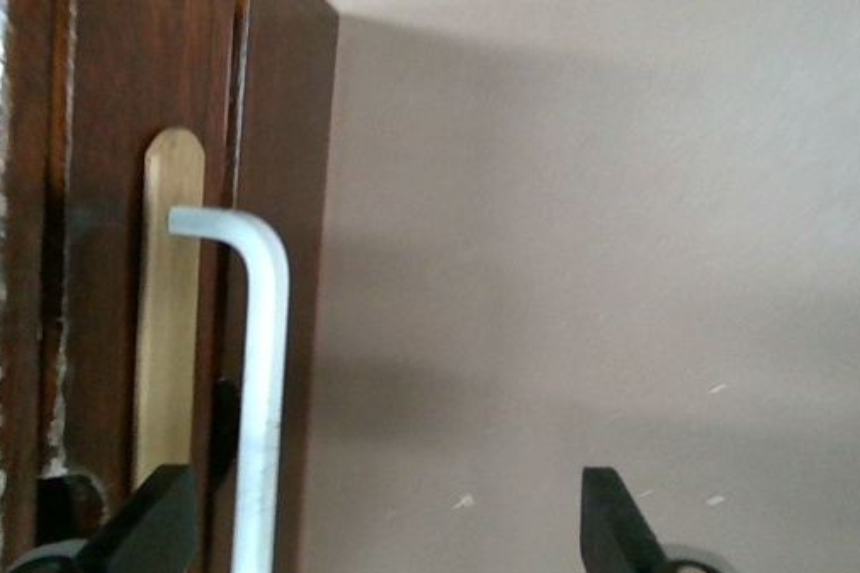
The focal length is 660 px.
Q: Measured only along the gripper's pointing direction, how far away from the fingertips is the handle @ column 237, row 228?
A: The handle @ column 237, row 228: 1.7 cm.
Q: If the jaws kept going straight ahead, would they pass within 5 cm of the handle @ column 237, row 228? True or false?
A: False
